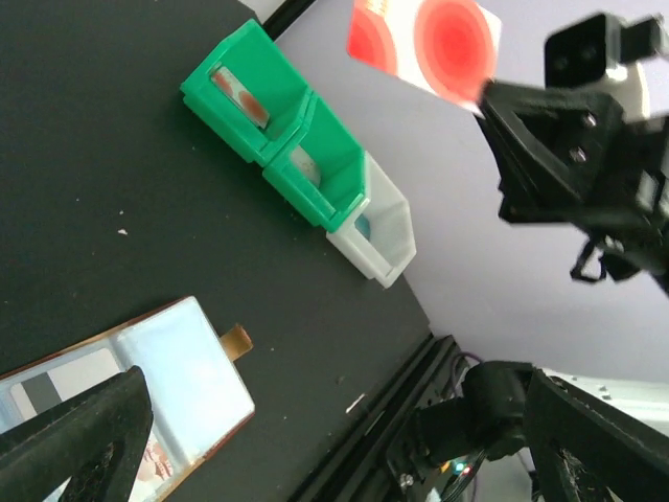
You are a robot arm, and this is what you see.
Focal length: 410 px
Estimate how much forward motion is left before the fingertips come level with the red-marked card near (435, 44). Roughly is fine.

14 cm

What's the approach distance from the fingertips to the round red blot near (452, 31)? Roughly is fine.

15 cm

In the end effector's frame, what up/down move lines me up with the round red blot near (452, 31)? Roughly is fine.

8 cm up

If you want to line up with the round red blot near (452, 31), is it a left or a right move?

right

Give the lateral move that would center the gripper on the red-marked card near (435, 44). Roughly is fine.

4 cm right

